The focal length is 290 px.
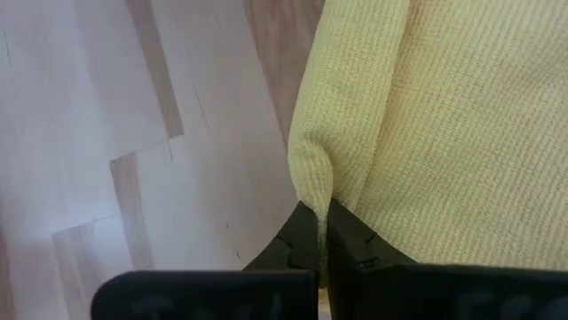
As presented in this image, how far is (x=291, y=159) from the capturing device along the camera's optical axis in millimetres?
102

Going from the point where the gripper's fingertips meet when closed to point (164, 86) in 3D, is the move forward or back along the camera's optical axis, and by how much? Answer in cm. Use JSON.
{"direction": "forward", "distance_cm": 2.5}

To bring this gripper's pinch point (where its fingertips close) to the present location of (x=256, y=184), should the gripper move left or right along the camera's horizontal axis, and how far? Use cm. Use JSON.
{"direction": "left", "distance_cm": 2.2}

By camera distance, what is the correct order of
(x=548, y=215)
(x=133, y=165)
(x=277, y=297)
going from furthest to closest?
(x=133, y=165)
(x=548, y=215)
(x=277, y=297)

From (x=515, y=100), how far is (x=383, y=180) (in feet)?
0.177

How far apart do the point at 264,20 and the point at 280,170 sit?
6.5cm

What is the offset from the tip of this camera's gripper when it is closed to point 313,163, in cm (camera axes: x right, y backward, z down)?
(0.0, 1.1, -1.8)

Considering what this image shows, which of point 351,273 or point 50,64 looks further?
point 50,64

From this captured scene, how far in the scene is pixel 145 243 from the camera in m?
0.134

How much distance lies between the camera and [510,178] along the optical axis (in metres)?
0.100

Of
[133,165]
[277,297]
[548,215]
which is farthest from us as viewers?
[133,165]

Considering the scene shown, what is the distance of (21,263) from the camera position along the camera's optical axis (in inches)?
5.85

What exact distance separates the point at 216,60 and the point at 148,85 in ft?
0.117

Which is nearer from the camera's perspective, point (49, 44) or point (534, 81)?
point (534, 81)

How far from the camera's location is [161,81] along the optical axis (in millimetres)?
135

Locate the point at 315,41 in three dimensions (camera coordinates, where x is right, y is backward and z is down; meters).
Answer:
(0.012, -0.105, -0.044)

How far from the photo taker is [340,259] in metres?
0.070

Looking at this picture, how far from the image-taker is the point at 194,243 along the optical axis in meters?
0.128

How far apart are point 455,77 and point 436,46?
14 millimetres

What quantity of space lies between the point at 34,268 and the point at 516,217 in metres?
0.217

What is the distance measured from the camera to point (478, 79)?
0.336ft

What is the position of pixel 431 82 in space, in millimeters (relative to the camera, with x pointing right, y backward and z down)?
(55, -105, -29)

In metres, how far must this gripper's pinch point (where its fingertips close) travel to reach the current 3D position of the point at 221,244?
0.044

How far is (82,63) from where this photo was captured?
0.478 feet

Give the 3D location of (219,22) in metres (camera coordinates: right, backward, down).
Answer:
(-0.029, -0.130, -0.063)

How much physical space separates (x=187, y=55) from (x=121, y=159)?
0.059m

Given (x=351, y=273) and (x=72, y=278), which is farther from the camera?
(x=72, y=278)
